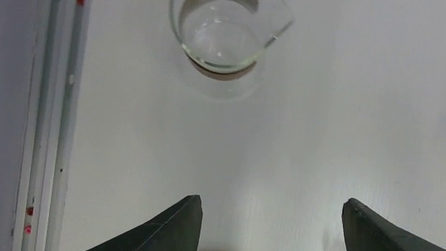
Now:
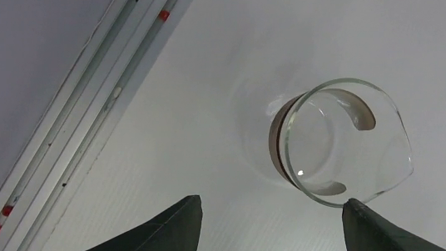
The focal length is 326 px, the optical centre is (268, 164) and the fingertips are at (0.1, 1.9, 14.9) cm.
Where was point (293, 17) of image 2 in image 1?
out of view
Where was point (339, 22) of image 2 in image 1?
out of view
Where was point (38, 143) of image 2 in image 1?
[30, 149]
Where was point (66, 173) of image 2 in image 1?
[60, 161]
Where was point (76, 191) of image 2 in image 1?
[71, 171]
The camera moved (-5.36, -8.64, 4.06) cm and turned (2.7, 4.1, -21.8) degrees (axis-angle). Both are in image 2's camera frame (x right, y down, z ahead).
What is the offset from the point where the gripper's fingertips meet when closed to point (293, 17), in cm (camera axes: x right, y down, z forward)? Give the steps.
In image 1: out of view, so can't triangulate
Depth ≈ 29.7 cm
Right of the camera = (x - centre x) · depth / focal length = (293 - 268) · 29.7 / 326 = 2.3 cm
Down from the camera = (y - centre y) · depth / focal length = (17 - 164) · 29.7 / 326 = -13.4 cm
From the fingertips = (right, down, depth) - fingertips = (2.3, -13.4, 29.7) - (0.1, 1.9, 14.9) = (2.2, -15.3, 14.8) cm
If I closed now, would that point be between the fingertips? no
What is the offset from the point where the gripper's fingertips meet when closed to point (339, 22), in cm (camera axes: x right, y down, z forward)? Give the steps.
In image 1: out of view, so can't triangulate
Depth ≈ 30.5 cm
Right of the camera ≈ 6.8 cm
Down from the camera ≈ -13.4 cm
From the fingertips = (right, down, depth) - fingertips = (6.8, -13.4, 30.5) - (0.1, 1.9, 14.9) = (6.7, -15.3, 15.6) cm
If I closed now, would that point be between the fingertips? no
